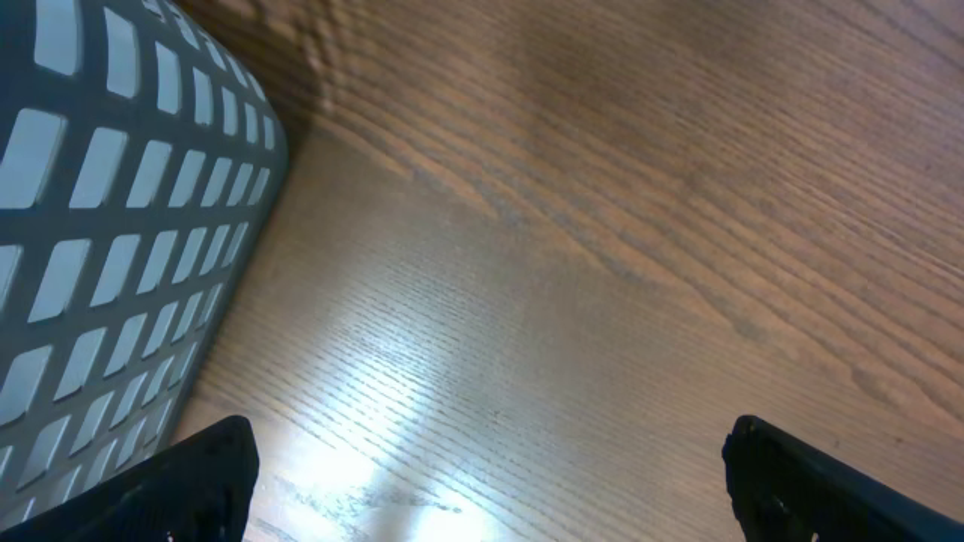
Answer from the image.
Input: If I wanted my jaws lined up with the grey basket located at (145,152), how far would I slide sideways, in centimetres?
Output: left 10.8
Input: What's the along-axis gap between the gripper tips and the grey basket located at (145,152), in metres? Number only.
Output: 0.084
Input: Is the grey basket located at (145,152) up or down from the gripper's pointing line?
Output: up
